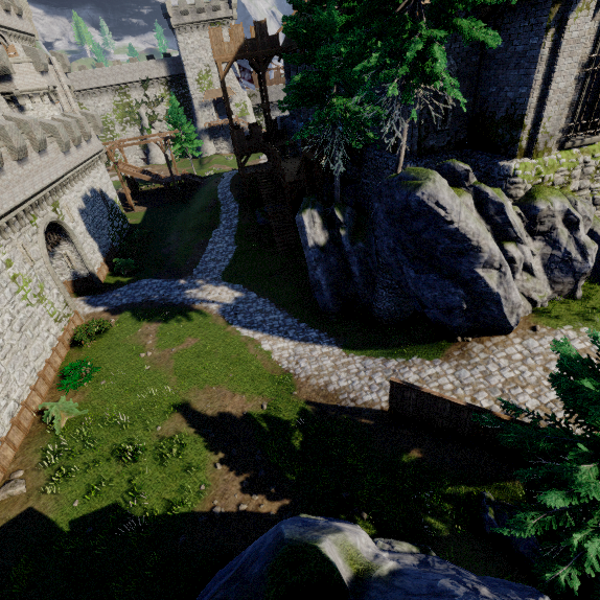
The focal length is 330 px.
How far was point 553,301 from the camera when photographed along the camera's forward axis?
14333 millimetres

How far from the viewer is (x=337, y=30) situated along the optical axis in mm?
13274

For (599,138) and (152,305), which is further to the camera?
(152,305)

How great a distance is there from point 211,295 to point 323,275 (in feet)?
29.3

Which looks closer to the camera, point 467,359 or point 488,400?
point 488,400

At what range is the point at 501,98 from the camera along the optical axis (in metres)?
14.0

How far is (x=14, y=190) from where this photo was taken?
18.0 m

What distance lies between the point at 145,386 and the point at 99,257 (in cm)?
1657

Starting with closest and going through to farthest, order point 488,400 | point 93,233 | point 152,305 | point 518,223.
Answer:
point 488,400, point 518,223, point 152,305, point 93,233

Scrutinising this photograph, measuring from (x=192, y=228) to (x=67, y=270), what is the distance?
1174cm

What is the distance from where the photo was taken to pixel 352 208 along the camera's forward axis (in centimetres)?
2025

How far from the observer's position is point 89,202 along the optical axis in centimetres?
2874

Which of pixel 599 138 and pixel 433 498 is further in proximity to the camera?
pixel 599 138

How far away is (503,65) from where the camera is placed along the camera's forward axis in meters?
13.6

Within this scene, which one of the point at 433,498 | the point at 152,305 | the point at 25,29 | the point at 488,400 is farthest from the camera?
the point at 25,29

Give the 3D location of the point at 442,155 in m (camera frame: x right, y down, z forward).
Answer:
(6.82, -6.95, 16.27)

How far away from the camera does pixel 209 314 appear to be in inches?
865

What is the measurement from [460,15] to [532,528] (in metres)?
17.4

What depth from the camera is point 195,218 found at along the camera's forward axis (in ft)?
114

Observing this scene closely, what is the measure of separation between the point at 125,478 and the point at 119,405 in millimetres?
4334

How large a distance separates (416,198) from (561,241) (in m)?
6.50

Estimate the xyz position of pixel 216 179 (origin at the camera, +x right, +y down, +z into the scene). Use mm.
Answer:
(-10160, -14688, 40257)

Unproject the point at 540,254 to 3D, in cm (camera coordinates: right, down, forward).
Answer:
(981, -186, 1401)
